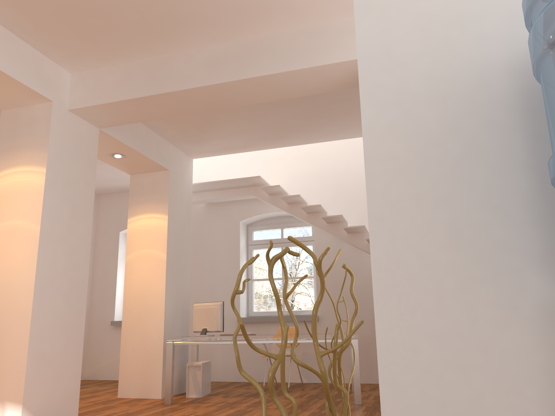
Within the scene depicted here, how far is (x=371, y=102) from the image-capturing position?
1259 mm

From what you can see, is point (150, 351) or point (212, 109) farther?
point (150, 351)

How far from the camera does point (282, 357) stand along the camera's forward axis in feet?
3.98

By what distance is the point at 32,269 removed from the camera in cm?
425

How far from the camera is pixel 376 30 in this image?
130 cm

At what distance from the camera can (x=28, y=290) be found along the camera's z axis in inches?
166

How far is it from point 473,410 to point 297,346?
6.74 m

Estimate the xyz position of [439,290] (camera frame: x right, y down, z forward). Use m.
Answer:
(0.37, 0.19, 1.11)

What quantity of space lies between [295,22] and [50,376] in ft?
12.5

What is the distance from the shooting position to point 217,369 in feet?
25.7

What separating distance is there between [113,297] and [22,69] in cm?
531

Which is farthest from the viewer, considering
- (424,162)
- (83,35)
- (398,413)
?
(83,35)

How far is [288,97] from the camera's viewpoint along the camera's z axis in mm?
4648

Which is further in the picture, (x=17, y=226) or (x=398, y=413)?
(x=17, y=226)

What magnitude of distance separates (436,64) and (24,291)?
13.6 ft

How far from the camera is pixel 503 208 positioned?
1.11 m

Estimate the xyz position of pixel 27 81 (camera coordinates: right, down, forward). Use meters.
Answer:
(-2.26, -1.14, 4.34)

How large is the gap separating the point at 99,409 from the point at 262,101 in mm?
3777

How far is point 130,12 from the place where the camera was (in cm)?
398

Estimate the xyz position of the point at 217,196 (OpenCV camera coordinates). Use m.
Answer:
(-0.98, -0.18, 7.79)

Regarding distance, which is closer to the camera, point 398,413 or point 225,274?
point 398,413

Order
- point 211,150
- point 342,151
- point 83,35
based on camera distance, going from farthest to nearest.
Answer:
1. point 342,151
2. point 211,150
3. point 83,35

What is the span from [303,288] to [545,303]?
8.93 meters
